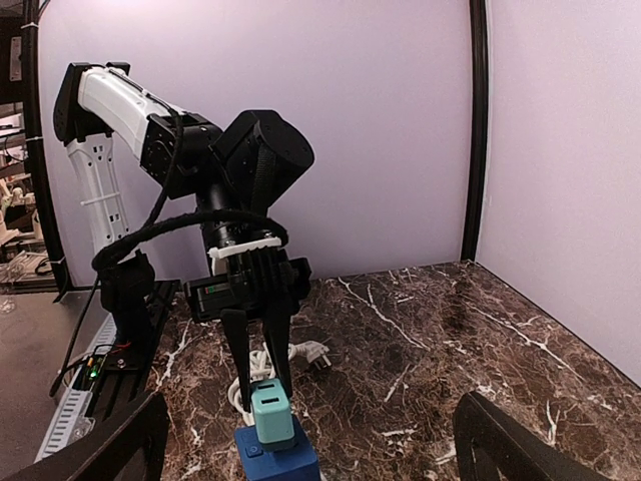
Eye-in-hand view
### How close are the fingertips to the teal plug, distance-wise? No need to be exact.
0.15 meters

